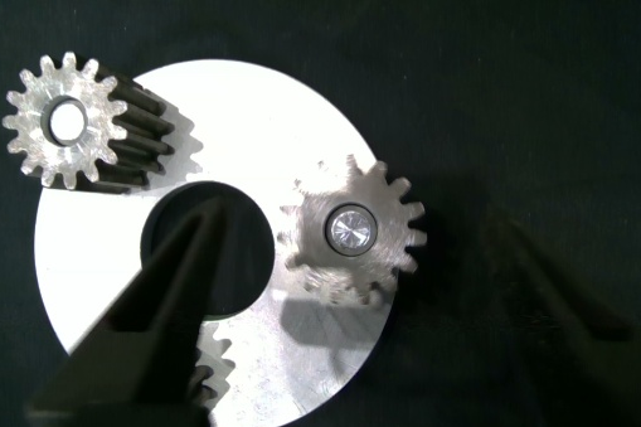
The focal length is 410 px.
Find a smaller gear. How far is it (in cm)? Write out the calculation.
Pixel: (350, 234)
Edge pixels: (290, 220), (424, 243)
Apparent size = sqrt((424 - 290)^2 + (243 - 220)^2) = 136 px
Physical size: about 4.1 cm
Distance = focal length * physical size / apparent size = 410 * 4.1 / 136 = 12.4 cm
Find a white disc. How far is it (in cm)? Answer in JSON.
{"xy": [266, 127], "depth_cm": 15.4}
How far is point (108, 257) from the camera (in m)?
0.161
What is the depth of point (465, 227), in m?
0.153
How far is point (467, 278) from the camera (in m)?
0.153
